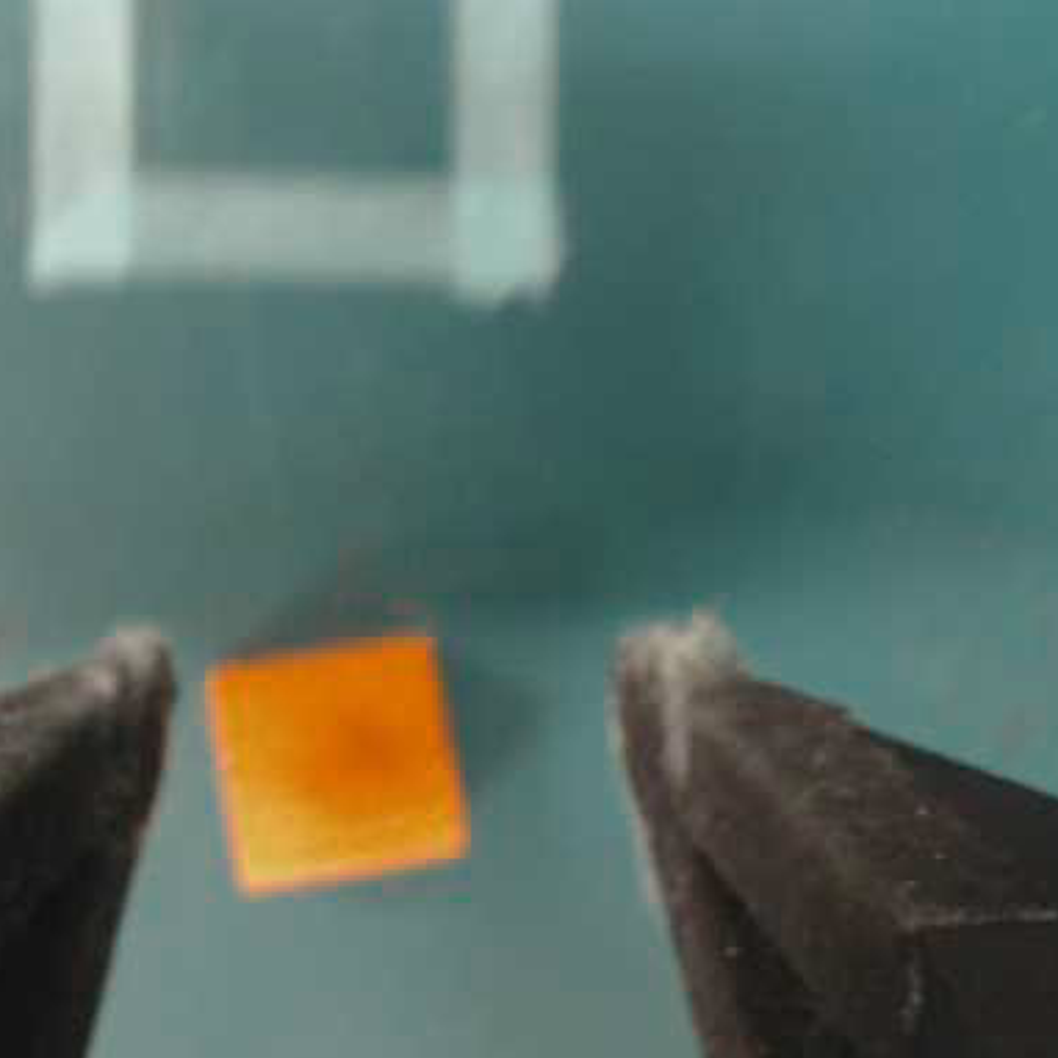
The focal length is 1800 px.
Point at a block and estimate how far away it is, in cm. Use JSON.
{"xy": [339, 757], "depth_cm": 20.6}
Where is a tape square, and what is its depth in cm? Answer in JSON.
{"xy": [289, 109], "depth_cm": 23.4}
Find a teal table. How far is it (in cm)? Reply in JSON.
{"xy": [926, 261], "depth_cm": 23.8}
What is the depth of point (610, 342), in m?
0.234
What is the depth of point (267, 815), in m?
0.204
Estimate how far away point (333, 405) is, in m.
0.231
